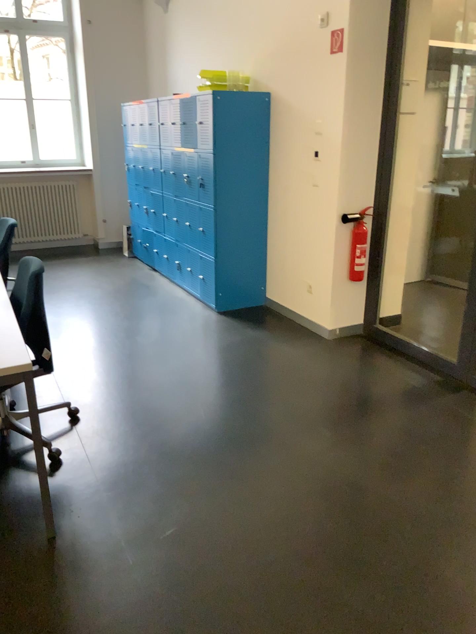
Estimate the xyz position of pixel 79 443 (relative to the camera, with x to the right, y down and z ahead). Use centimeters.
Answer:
(-77, 65, 258)

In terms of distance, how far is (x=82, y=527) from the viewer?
2.04m

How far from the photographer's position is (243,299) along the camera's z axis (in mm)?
4602

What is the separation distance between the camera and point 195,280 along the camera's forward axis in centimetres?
468

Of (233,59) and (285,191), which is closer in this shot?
(285,191)

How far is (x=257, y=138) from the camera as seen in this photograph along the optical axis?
13.9 feet

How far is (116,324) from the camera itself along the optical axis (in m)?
4.16

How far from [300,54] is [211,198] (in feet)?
4.00

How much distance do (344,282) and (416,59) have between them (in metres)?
1.61

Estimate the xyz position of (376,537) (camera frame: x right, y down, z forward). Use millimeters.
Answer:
(529, 860, 1996)

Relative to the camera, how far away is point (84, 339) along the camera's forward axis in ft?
12.6

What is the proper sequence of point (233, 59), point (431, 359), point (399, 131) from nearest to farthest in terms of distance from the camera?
point (431, 359), point (399, 131), point (233, 59)

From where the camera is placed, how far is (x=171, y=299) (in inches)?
188

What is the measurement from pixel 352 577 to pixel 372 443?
86 cm

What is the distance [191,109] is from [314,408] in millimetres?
2745

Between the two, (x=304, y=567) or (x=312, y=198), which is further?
(x=312, y=198)

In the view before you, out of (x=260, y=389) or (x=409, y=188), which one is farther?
(x=409, y=188)

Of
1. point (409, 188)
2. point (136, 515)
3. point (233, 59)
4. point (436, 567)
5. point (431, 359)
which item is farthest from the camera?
point (233, 59)

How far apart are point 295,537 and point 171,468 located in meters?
0.68

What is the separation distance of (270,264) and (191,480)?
8.25 feet

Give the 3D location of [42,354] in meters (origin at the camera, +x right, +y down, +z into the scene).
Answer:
(-0.79, 0.18, 2.13)

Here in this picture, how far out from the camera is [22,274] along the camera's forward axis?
8.48ft

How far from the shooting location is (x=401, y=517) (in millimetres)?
2096
